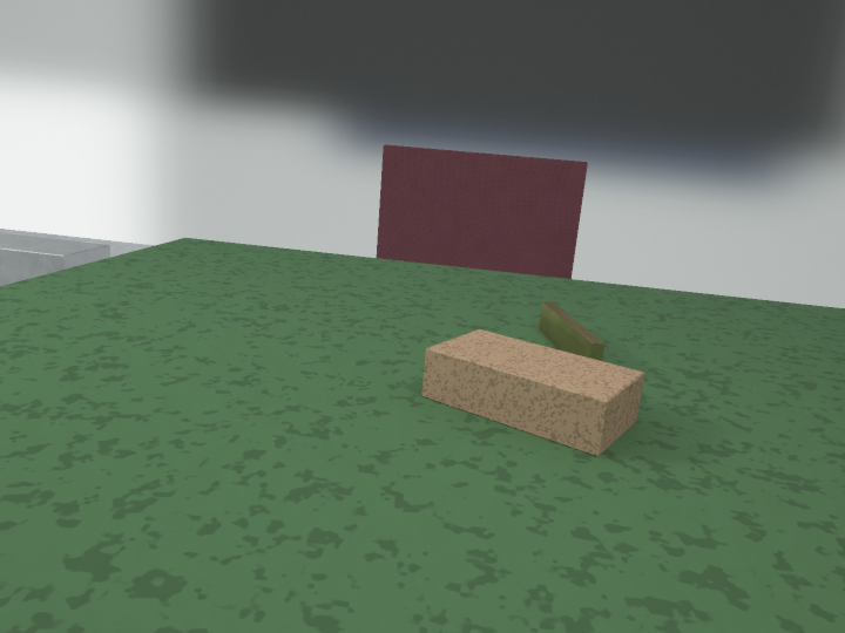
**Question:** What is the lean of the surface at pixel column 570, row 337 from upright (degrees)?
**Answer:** 1

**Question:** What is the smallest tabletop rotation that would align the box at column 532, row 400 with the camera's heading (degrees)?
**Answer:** 56

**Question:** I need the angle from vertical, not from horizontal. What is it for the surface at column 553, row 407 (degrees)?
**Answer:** 0

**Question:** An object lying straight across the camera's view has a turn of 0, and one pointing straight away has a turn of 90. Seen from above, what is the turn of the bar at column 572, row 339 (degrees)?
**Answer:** 83

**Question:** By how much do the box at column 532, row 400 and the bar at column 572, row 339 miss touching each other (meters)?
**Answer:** 0.050

